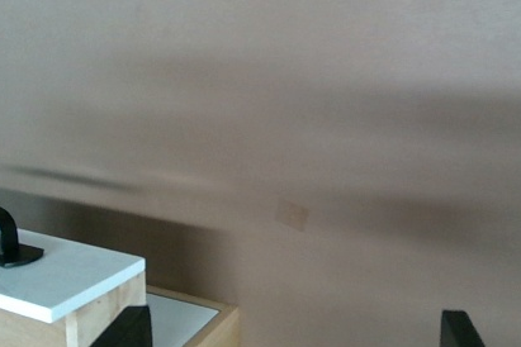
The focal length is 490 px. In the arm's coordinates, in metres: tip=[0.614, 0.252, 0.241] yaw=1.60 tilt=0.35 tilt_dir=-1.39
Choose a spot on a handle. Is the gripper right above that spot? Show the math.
Handle: pixel (6, 253)
Going straight down, the gripper lands at: (419, 168)
Offset right in the picture ~ -0.250 m
Offset up in the picture ~ -0.042 m
Picture right, in the arm's axes = (cos(yaw), sin(yaw)) = (cos(1.60), sin(1.60)) = (-0.029, 1.000)
Picture up, in the arm's axes = (-sin(yaw), cos(yaw)) = (-1.000, -0.029)
Move = offset right * picture right + offset up * picture up = -0.250 * (-0.029, 1.000) + (-0.042) * (-1.000, -0.029) = (0.049, -0.249) m
Target = tip + move = (0.614, 0.252) + (0.049, -0.249) = (0.663, 0.003) m
Length of the move = sqrt(0.049**2 + (-0.249)**2) = 0.254 m
Lined up (within 0.02 m)? 0.254 >= 0.02, so no
